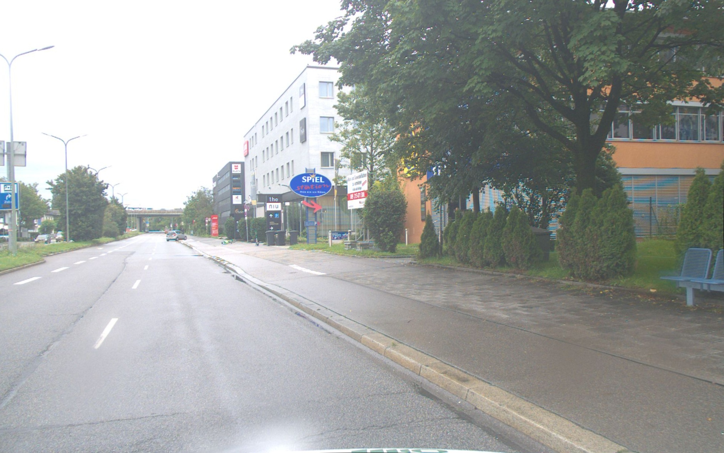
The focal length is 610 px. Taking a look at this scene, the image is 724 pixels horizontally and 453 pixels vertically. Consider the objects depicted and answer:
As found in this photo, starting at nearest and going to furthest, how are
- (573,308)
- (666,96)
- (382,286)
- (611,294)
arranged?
(573,308)
(611,294)
(382,286)
(666,96)

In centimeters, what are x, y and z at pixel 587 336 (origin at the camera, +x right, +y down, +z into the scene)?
(266, 131, 738)

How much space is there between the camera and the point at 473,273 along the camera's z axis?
49.4ft

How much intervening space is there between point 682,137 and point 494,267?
26846 millimetres

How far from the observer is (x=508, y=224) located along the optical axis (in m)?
14.1

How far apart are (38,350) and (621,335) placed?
744cm

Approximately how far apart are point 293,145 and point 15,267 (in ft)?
131

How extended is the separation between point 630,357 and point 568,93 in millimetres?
10581

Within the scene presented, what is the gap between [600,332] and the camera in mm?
7549

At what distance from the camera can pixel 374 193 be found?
25.1 metres

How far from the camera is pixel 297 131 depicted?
6078 centimetres

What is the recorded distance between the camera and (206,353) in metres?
7.73

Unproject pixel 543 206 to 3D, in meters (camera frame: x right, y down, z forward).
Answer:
(6.39, -0.56, 22.21)

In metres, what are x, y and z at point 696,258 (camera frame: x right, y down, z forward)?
(4.80, 0.50, 8.90)

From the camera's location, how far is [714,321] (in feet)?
25.2

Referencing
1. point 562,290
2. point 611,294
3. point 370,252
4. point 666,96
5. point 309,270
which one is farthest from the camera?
point 370,252

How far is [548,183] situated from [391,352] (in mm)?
13252

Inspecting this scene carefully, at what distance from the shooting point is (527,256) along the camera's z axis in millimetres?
13425

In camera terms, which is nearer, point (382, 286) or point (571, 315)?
point (571, 315)

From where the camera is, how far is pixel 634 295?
9.84 metres

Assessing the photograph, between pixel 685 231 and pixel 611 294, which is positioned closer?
pixel 685 231

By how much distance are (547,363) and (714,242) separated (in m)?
4.10

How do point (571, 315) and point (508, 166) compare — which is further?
point (508, 166)
